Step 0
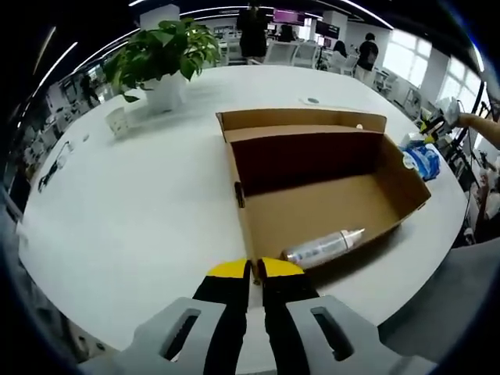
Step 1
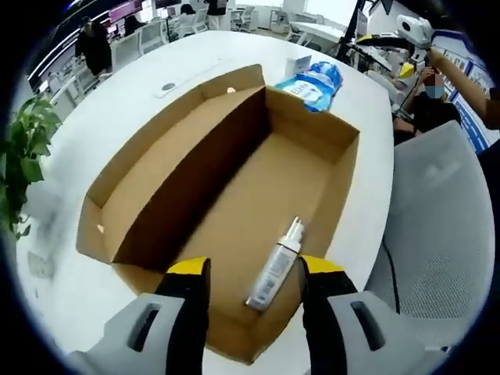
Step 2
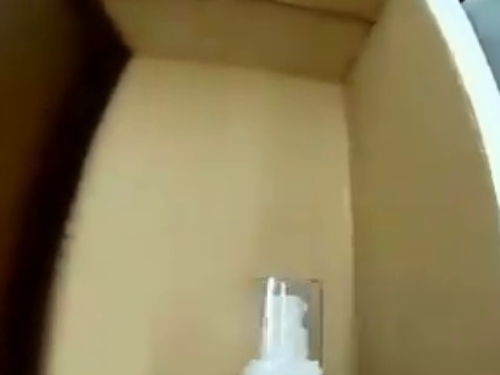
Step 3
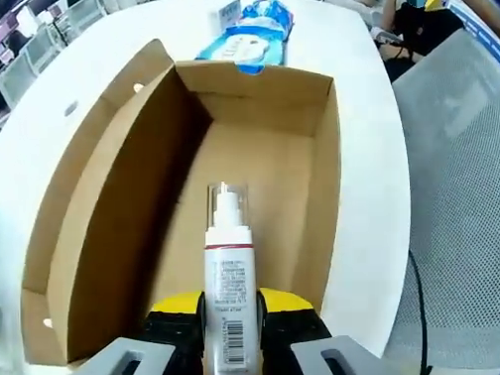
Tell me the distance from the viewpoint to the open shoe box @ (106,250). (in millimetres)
Roughly 127 millimeters.
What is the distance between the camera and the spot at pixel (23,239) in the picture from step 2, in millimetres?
131 millimeters or so.
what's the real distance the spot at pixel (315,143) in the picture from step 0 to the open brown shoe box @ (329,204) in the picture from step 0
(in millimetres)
Straight line: 97 millimeters.
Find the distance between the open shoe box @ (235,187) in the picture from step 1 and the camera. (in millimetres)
Maybe 230 millimeters.
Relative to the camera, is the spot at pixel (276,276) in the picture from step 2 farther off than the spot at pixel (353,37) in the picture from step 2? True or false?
false
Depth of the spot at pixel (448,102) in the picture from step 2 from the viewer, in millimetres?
The camera is 100 millimeters from the spot at pixel (448,102) in the picture from step 2.
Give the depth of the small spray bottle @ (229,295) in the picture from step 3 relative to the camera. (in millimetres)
Its depth is about 96 millimeters.
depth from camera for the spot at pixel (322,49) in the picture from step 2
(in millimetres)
About 185 millimeters from the camera.
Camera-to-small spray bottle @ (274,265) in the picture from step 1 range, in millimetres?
The camera is 164 millimeters from the small spray bottle @ (274,265) in the picture from step 1.
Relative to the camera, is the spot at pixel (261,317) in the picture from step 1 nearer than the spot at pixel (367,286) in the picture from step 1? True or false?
true
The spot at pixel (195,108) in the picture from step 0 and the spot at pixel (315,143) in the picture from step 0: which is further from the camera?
Probably the spot at pixel (195,108) in the picture from step 0.
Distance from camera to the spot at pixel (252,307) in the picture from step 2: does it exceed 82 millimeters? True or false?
true
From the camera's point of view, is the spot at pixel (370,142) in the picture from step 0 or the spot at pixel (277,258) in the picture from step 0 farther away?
The spot at pixel (370,142) in the picture from step 0 lies farther out.
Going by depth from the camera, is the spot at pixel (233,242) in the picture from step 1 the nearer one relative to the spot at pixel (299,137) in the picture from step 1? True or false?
true
